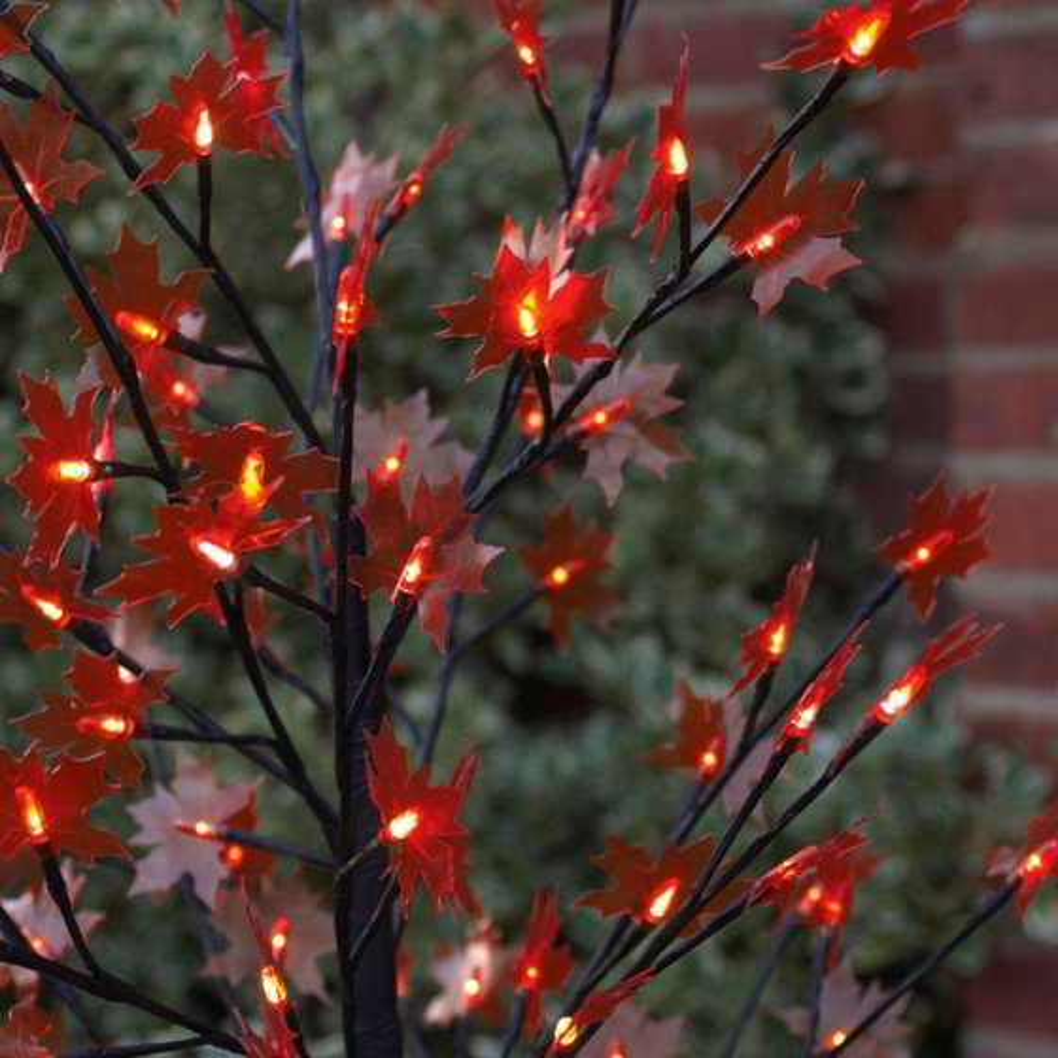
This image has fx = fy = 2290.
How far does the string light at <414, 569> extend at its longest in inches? 0.9
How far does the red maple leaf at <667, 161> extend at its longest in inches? 2.7
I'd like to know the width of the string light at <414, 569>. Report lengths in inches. 0.3
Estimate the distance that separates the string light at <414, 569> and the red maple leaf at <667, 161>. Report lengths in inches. 5.7
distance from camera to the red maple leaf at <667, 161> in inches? 27.2
